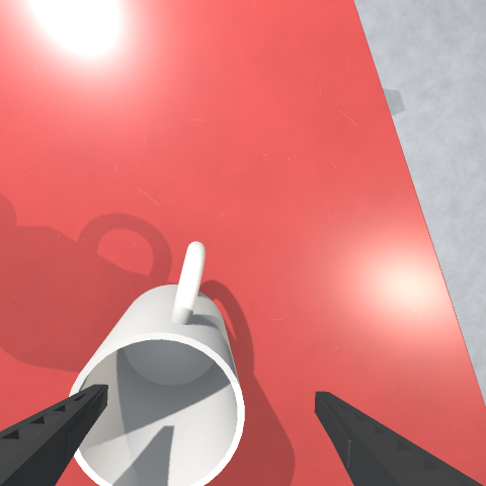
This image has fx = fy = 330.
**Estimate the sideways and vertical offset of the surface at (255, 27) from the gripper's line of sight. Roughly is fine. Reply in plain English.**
3 cm to the right and 21 cm up, then it's aligned.

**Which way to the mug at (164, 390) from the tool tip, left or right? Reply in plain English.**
Left for the mug at (164, 390).

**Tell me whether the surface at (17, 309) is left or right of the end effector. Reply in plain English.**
Left, judging by the image.

